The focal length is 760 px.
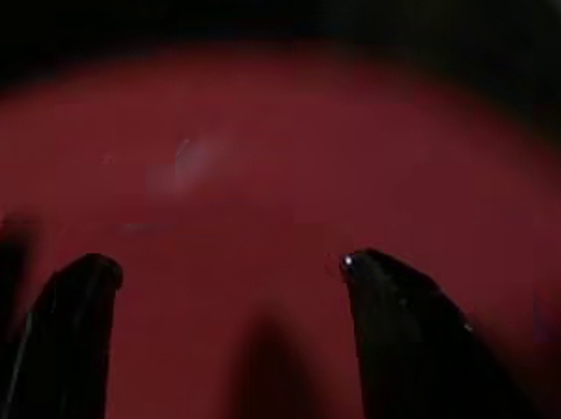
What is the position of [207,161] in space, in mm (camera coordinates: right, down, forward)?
(-20, -13, 198)

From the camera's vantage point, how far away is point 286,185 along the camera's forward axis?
194 millimetres

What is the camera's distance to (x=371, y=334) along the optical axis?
0.316ft

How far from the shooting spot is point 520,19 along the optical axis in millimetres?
339

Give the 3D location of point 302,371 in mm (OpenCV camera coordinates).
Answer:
(4, 35, 168)

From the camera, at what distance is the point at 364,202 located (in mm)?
185

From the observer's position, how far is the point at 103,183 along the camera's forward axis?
0.198 meters

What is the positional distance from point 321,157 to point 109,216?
57 mm

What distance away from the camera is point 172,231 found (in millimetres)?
193

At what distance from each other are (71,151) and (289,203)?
60 millimetres

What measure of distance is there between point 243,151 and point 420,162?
1.75 inches

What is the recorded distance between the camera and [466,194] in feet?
0.576

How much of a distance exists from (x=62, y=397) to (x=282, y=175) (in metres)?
0.124

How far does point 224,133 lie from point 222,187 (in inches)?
0.56

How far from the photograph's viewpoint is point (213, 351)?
17.3 cm

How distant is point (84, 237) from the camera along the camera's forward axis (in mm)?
194

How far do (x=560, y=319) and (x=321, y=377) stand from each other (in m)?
0.049

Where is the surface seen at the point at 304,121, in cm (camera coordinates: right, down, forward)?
(0.5, -2.2, 19.3)
